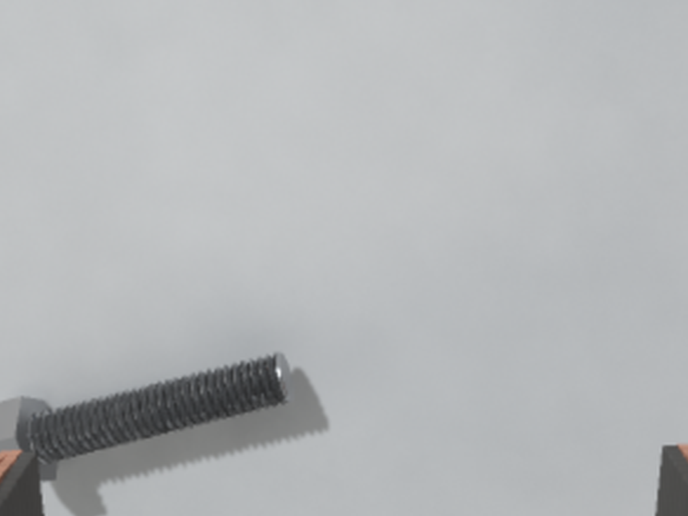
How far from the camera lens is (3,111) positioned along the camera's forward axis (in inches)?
8.01

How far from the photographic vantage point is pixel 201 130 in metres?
0.203

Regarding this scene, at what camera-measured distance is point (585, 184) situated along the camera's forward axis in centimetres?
20.3

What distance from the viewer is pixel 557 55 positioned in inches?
7.71

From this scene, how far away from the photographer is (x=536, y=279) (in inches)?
8.24

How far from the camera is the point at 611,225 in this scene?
20.5cm

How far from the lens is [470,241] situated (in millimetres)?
207

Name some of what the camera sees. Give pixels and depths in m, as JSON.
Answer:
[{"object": "bolt", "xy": [135, 411], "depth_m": 0.207}]

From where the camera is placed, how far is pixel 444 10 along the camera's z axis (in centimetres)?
19.4
